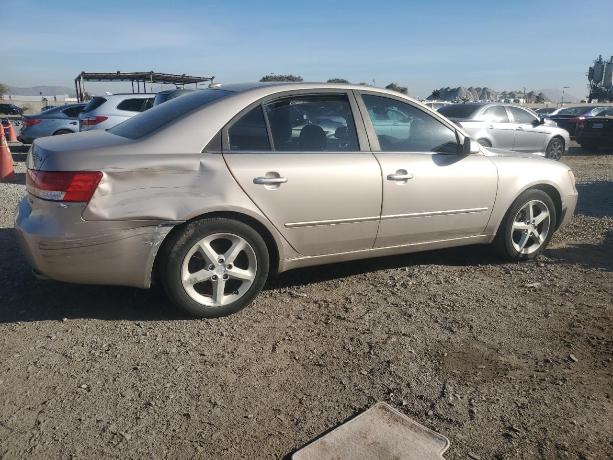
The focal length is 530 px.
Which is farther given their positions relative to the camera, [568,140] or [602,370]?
[568,140]

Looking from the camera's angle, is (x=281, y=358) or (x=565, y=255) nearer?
(x=281, y=358)

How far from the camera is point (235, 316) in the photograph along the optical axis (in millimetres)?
3859

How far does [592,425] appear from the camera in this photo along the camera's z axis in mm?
2615

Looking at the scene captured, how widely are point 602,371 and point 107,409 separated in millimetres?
2825

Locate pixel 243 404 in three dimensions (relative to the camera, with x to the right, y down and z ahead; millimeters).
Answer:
(-333, 913, 2758)

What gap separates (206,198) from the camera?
354cm

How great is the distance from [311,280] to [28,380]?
2346 mm

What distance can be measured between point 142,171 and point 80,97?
25.9m

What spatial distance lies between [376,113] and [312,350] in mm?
2099

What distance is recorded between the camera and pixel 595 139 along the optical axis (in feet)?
52.5

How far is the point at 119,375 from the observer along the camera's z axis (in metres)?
2.99

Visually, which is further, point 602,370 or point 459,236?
point 459,236

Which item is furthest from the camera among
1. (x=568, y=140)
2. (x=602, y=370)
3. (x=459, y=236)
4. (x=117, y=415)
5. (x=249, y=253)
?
(x=568, y=140)

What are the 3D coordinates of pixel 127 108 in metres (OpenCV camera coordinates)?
(-4.25, -2.90, 12.49)

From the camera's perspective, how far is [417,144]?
448 centimetres

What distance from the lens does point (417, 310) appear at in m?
3.96

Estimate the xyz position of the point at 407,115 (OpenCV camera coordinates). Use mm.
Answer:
(871, -991, 4543)

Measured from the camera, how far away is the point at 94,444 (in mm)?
2410

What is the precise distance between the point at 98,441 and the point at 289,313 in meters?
1.76

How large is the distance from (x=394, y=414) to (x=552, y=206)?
11.0 feet

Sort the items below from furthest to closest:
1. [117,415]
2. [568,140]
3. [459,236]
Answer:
[568,140] → [459,236] → [117,415]

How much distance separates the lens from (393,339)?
11.5ft
